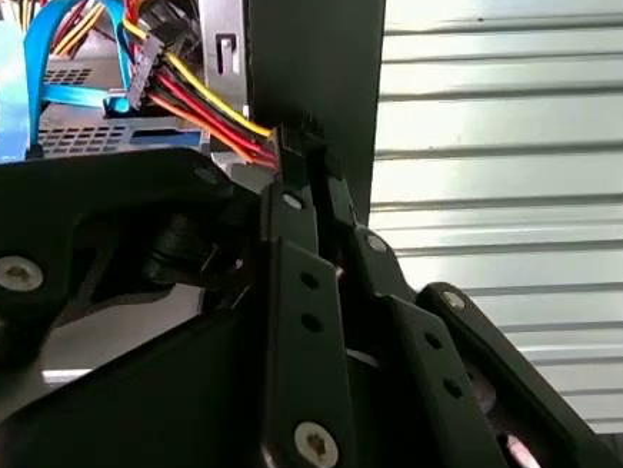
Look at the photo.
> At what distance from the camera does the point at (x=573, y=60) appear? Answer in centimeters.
34.5 centimeters.
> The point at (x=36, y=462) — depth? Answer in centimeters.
5.5 centimeters.
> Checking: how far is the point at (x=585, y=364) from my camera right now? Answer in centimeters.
49.8 centimeters.
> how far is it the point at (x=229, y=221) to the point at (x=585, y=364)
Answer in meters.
0.468 meters.
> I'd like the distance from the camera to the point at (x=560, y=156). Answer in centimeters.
38.2 centimeters.
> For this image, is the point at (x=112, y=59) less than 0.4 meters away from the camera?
Yes.
